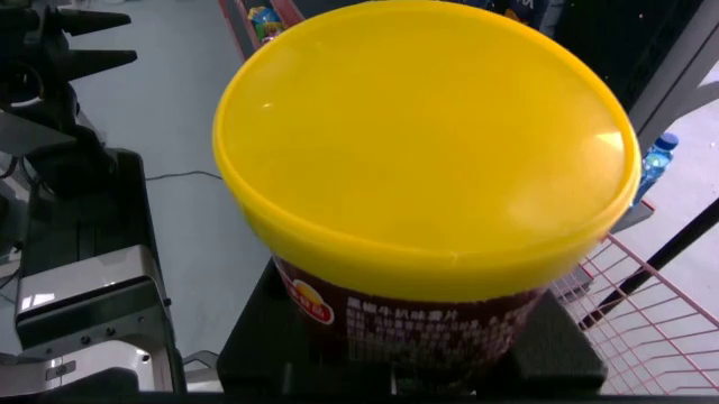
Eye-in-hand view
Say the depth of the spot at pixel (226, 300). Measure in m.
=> 1.3 metres
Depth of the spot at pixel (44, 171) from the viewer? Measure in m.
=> 0.5 metres
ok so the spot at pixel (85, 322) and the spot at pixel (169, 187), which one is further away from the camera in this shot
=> The spot at pixel (169, 187)
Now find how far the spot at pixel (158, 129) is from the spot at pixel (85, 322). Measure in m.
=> 1.8 metres
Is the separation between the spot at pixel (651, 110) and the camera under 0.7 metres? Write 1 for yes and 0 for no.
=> 1
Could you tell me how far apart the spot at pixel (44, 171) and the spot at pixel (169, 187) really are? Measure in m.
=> 1.3 metres
